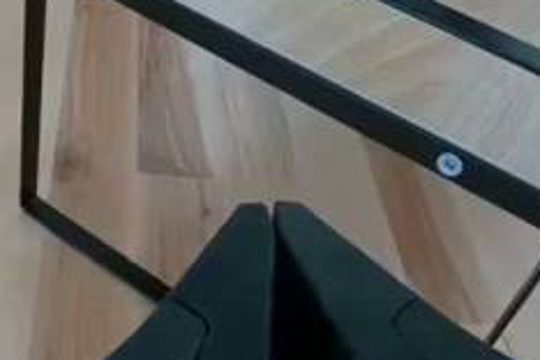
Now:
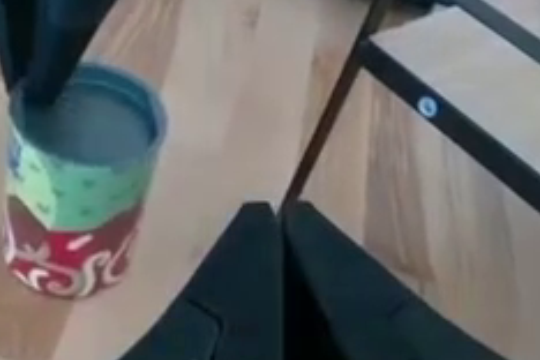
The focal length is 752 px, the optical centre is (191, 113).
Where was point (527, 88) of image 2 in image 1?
out of view
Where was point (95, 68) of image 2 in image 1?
moved
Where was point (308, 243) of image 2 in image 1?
on the gripper
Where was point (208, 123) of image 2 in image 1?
out of view
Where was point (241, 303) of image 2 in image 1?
on the gripper
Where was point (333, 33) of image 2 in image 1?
out of view
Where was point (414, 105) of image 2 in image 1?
out of view
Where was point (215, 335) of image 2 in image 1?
on the gripper
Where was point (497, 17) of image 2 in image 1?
out of view
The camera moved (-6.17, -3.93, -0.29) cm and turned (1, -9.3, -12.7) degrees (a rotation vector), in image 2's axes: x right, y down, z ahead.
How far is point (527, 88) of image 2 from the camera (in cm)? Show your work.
Same point in image 1: out of view, so can't triangulate
Depth: about 27.8 cm
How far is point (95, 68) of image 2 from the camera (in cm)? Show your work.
Same point in image 1: it moved, so can't triangulate
Depth: about 32.2 cm
